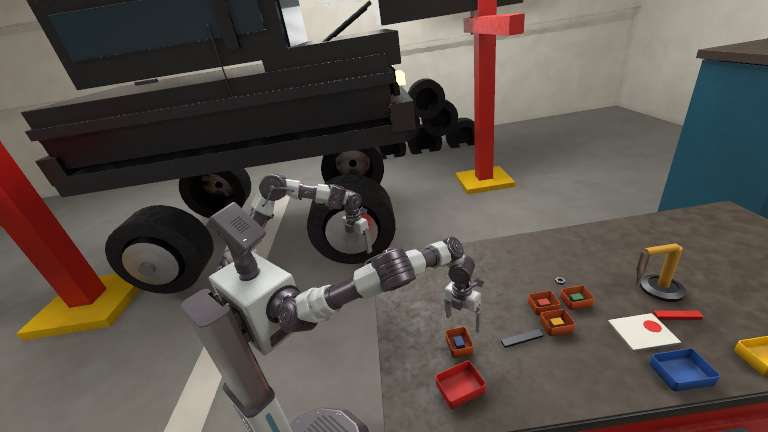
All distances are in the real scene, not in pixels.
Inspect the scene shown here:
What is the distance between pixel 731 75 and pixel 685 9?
4.134 m

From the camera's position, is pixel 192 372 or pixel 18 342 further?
pixel 18 342

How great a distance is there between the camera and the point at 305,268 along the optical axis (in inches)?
132.13

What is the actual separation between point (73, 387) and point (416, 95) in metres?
4.852

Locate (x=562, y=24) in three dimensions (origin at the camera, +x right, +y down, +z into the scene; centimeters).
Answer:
(298.2, -319.9, 567.7)

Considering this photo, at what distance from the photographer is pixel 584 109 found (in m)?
6.414

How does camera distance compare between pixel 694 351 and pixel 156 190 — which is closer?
pixel 694 351

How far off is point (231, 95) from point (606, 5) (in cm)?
624.0

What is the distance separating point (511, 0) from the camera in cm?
341.2

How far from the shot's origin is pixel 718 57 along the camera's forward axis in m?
2.027

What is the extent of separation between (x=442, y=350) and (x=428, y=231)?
7.945 feet

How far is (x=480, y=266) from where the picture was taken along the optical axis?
1.596 metres

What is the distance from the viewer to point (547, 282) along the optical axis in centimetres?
144.7

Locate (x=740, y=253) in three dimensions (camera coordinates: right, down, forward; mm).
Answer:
(1505, 158, 1435)

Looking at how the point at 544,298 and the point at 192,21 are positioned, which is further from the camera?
the point at 192,21

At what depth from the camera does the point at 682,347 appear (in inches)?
43.79

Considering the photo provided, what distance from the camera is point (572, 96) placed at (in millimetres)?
6277

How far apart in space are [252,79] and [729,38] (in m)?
5.752

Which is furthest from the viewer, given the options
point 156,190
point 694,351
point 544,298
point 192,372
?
point 156,190

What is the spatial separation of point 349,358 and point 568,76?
622.1cm

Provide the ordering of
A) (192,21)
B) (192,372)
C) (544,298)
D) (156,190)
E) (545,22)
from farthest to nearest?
(156,190)
(545,22)
(192,372)
(192,21)
(544,298)

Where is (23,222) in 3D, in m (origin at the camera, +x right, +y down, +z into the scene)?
(-2.907, 0.052, 2.740)

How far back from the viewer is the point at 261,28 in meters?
2.339
